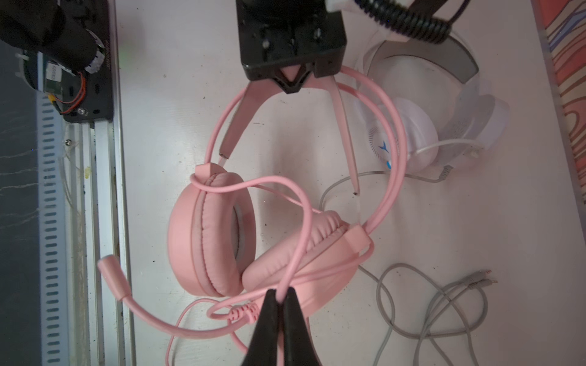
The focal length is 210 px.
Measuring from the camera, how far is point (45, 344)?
0.985 ft

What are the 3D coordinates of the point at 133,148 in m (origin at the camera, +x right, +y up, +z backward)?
(-0.235, 0.050, -0.327)

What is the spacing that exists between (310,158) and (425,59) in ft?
0.816

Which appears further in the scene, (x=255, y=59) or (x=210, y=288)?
(x=210, y=288)

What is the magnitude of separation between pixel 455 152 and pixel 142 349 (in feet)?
1.641

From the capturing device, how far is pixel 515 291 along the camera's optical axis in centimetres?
31.2

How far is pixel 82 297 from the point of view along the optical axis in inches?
12.01

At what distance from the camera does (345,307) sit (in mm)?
308

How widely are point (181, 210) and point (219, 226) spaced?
0.032 metres

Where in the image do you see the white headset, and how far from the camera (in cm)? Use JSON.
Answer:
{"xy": [415, 139], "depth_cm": 23.3}

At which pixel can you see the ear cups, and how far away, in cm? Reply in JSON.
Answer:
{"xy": [211, 234], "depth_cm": 15.0}

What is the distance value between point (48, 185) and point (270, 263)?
39.2 cm

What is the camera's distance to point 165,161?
1.066 ft

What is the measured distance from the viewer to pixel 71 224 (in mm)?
313

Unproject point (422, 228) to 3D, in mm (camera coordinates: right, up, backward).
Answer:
(219, -67, -318)

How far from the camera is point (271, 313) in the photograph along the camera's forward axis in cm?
7.4

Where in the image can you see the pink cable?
(298, 250)

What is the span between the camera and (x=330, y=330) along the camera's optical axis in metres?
0.305

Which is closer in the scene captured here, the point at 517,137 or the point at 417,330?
the point at 417,330

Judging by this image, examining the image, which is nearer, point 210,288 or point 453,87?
point 210,288
